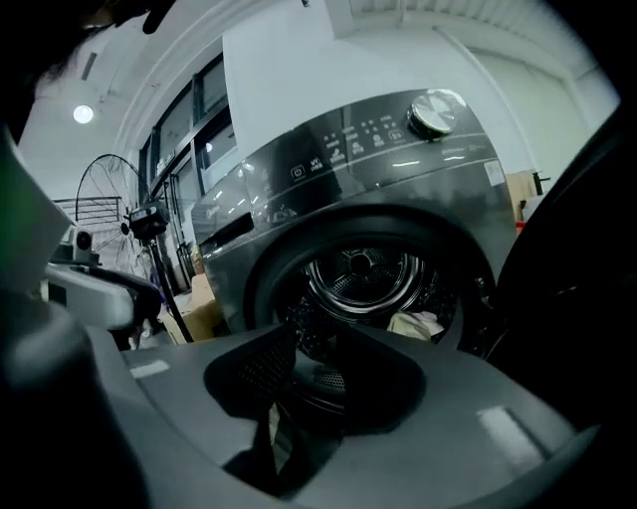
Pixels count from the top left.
Tell me the distance from the camera to the spot at pixel (420, 315). Give it in cm. Answer in a sentence.
The spot at pixel (420, 315) has a depth from the camera of 34.7 cm.

does the spot at pixel (260, 192) exceed 11 cm in distance from the camera
yes

What's the camera's distance to the spot at pixel (452, 205), in cm? Answer in a sentence.
Relative to the camera, the spot at pixel (452, 205) sits at a depth of 14.4 cm.

Is the spot at pixel (236, 205) in excess of 42 cm from the lens?
no

Tell me the distance from the viewpoint to the spot at pixel (269, 178). Give it in cm. Answer in a sentence.
From the lens, the spot at pixel (269, 178) is about 19.8 cm away.

Depth of the spot at pixel (241, 195) from the viewer, in cm? Answer in a sentence.
The spot at pixel (241, 195) lies at roughly 21.8 cm from the camera.

I want to know how far the spot at pixel (330, 161) is from the camera. Give it in cm. Answer in a sentence.
The distance from the camera to the spot at pixel (330, 161) is 17.0 cm.

